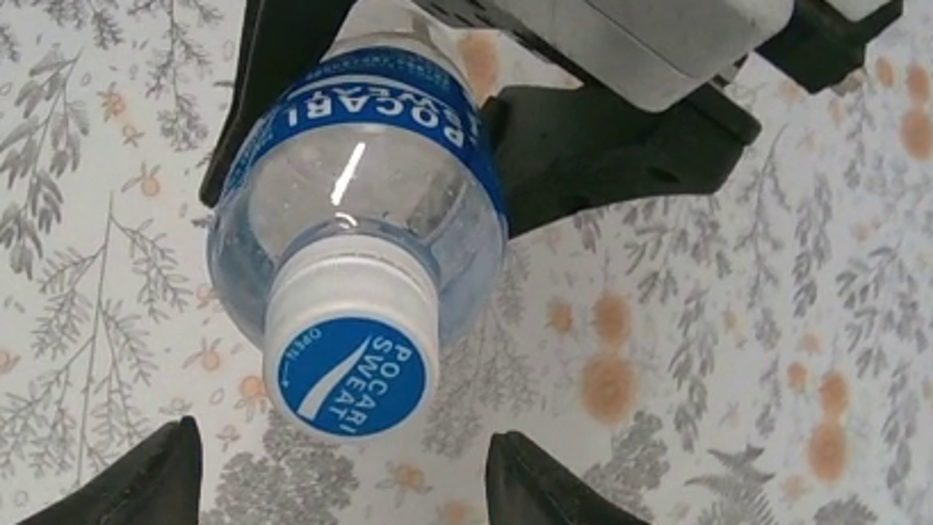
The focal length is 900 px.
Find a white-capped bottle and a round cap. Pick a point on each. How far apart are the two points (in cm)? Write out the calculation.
White-capped bottle: at (357, 247), depth ≈ 15.4 cm
Round cap: at (352, 338), depth ≈ 14.4 cm
Difference across the image ≈ 1.6 cm
Depth difference = 15.4 - 14.4 = 1.0 cm
Straight-line distance = sqrt(difference across the image^2 + depth difference^2) = sqrt(1.6^2 + 1.0^2) = 1.9 cm
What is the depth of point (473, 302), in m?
0.19
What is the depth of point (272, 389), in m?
0.15
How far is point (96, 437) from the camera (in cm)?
41.5
